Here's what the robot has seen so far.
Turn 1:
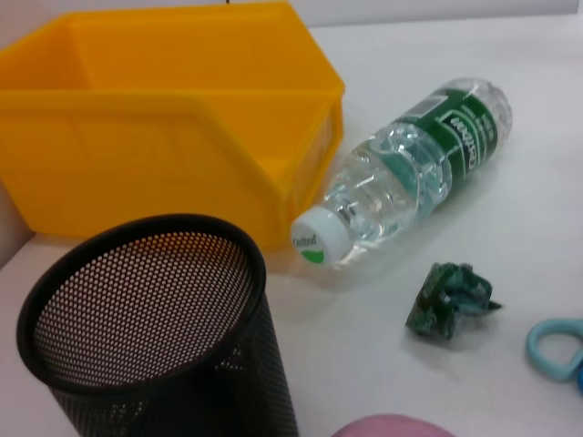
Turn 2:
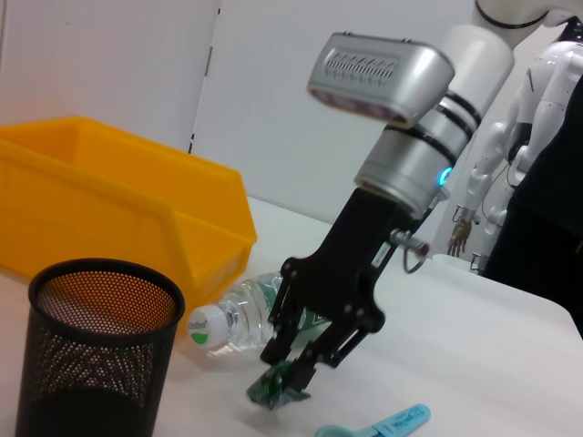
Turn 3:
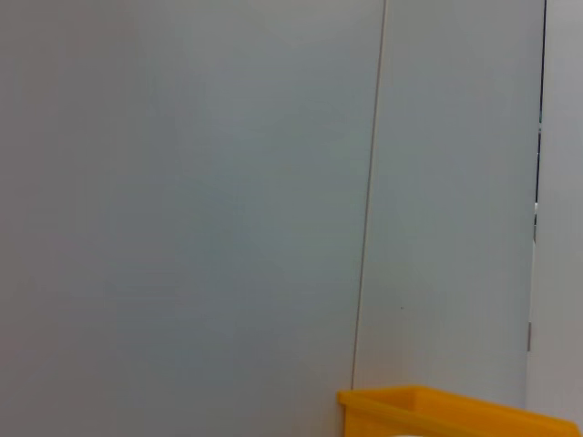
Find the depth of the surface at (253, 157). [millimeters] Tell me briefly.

The camera is 500mm from the surface at (253, 157).

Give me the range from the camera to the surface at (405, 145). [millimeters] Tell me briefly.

It's about 655mm away.

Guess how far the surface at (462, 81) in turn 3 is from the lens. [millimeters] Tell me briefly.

Its depth is about 735mm.

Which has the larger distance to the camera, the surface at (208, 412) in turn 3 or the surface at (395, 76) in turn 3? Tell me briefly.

I'd go with the surface at (395, 76) in turn 3.

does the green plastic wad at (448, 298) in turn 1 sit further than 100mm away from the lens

Yes

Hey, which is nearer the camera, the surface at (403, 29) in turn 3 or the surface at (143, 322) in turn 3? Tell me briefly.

The surface at (143, 322) in turn 3 is closest.

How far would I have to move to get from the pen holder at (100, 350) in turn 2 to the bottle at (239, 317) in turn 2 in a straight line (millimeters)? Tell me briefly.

Approximately 176mm.

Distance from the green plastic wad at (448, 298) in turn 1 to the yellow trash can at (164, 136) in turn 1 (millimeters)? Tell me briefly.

Approximately 168mm.

